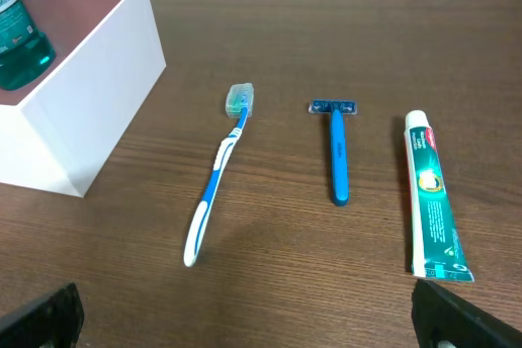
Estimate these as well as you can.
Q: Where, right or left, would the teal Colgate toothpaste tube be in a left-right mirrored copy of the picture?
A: left
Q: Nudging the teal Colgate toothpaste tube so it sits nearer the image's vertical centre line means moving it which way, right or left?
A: left
